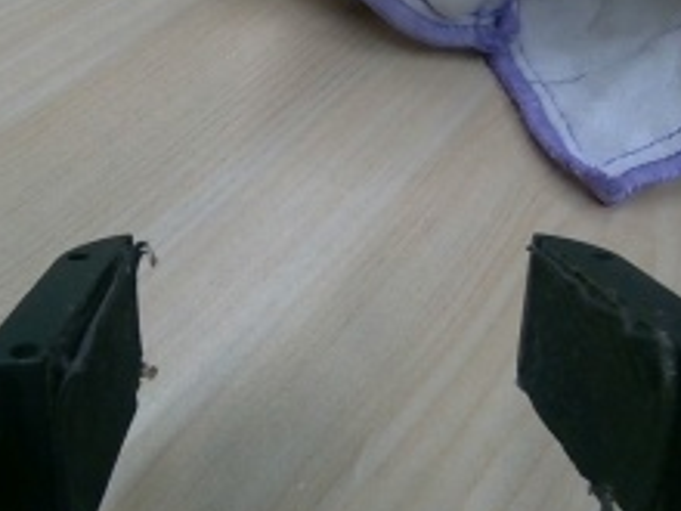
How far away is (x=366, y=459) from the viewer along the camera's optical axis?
0.423 feet

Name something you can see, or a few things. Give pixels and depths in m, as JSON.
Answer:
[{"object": "cloth", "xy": [580, 1], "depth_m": 0.201}]

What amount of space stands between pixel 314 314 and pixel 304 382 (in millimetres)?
15

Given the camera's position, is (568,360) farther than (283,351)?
No

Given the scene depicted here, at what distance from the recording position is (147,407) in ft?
0.409

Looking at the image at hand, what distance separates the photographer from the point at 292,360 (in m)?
0.136

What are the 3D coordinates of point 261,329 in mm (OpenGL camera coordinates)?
(-17, -15, -138)

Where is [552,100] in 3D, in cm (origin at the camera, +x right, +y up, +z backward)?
(5.8, 4.3, -18.9)

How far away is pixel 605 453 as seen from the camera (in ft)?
0.259

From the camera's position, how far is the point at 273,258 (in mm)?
148

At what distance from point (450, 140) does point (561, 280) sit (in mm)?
97

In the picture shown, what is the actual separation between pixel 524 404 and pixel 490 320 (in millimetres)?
19

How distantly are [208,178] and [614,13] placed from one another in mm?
128

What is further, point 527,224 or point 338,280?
point 527,224

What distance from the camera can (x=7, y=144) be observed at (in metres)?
0.149

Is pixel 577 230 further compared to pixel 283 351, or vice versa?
pixel 577 230

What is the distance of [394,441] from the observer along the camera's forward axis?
132 mm

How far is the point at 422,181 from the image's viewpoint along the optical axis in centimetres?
16.9
